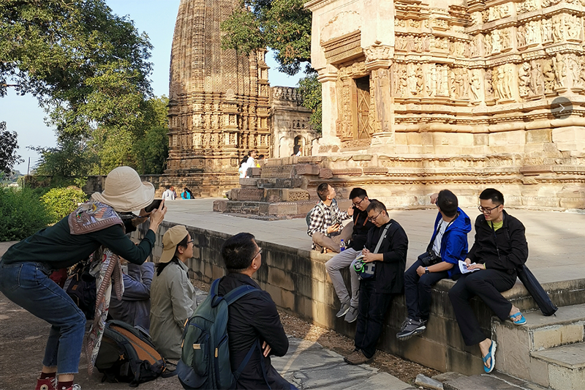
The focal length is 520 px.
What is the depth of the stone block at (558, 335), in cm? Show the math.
Opposite edges: (532, 340), (584, 330)
Physical size ≈ 37.7 cm
Apparent size = √((584 - 532)² + (340 - 330)²) = 53 px
Distance from the camera = focal length × physical size / apparent size = 520 × 37.7 / 53 = 369.9 cm
